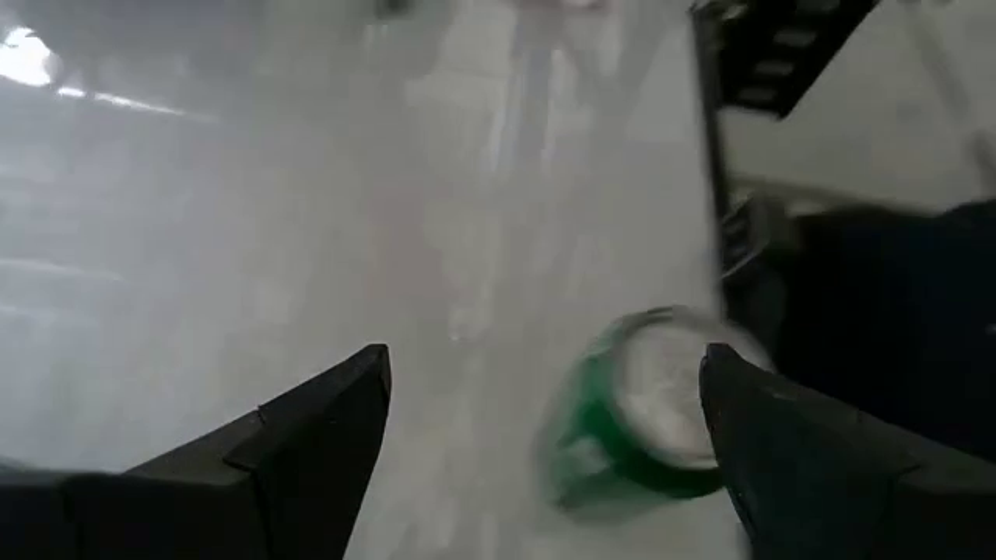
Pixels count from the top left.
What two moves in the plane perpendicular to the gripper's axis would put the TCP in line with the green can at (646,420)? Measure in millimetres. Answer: Right by 34 millimetres and down by 36 millimetres
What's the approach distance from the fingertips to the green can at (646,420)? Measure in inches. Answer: Around 1.3 inches
